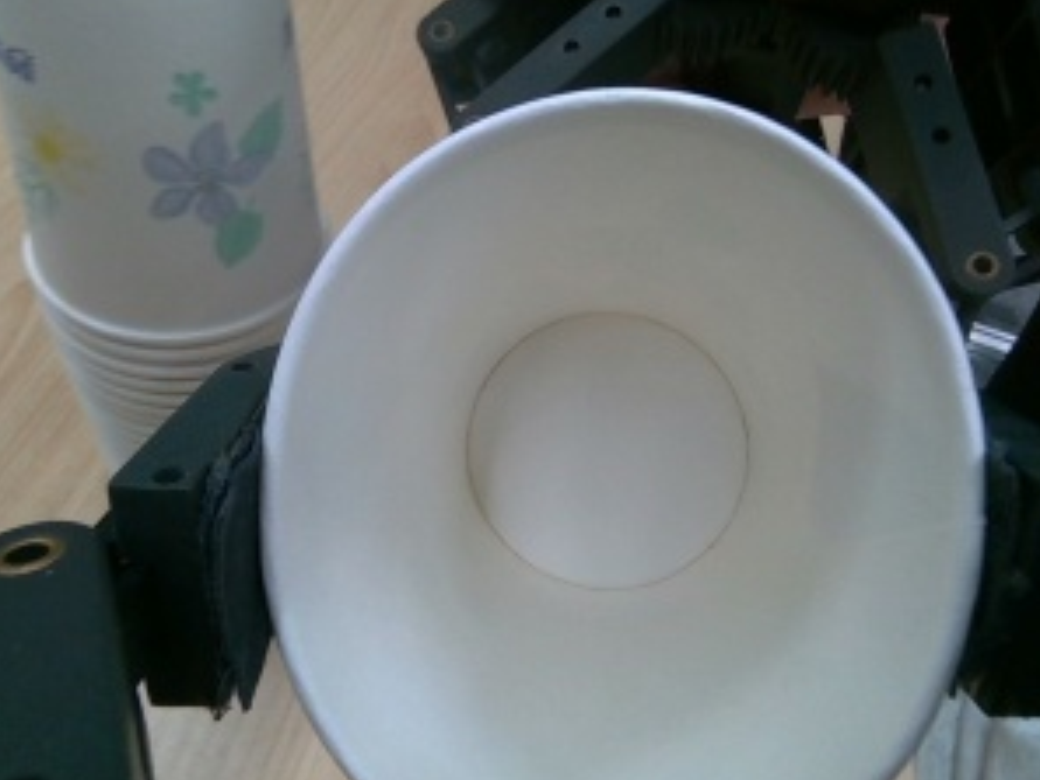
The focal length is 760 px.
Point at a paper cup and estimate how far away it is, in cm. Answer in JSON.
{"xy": [618, 449], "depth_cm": 12.7}
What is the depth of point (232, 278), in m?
0.168
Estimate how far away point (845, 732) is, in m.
0.075
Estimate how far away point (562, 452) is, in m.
0.130
